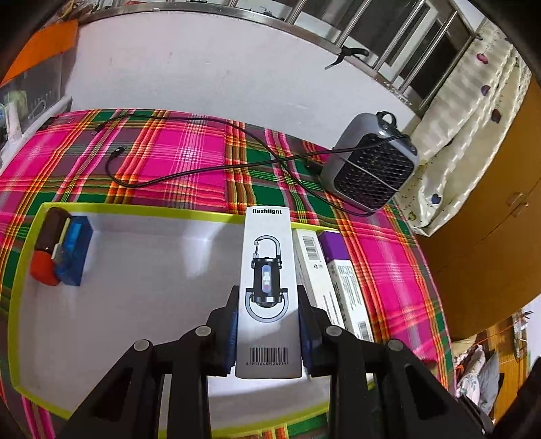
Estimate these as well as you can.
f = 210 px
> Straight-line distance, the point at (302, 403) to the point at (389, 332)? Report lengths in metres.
0.135 metres
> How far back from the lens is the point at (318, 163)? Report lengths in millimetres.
320 millimetres
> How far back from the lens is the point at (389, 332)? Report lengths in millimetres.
192 millimetres
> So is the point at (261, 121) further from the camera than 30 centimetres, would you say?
yes
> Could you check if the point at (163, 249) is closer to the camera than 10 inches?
yes
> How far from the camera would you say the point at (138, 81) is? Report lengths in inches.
12.2 inches
